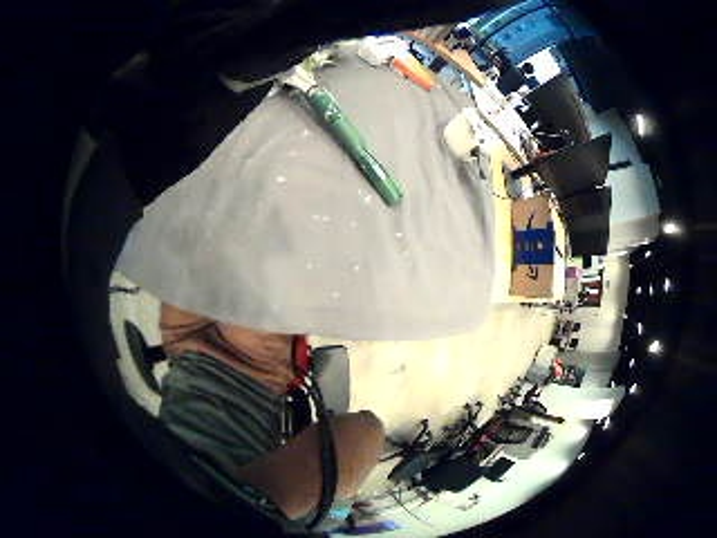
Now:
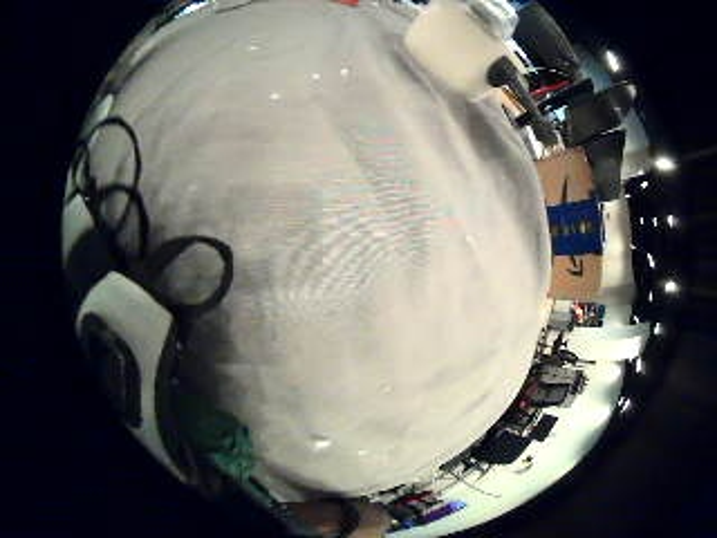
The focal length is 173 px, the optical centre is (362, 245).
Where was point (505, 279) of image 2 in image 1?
[485, 262]
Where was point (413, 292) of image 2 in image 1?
[435, 234]
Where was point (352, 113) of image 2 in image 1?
[427, 144]
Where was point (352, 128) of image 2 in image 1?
[426, 153]
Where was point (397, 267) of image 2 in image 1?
[431, 219]
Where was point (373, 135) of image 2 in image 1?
[434, 159]
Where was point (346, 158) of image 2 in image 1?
[422, 166]
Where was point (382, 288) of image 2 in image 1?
[424, 224]
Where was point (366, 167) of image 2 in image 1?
[428, 172]
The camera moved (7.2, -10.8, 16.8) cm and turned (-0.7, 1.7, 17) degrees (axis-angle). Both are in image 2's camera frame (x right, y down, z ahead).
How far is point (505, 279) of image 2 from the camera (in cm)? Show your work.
In image 1: (485, 262)
Lens distortion: too large to triangulate
Depth ~ 22.7 cm
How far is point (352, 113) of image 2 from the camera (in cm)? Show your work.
In image 1: (427, 144)
Lens distortion: too large to triangulate
Depth ~ 16.0 cm
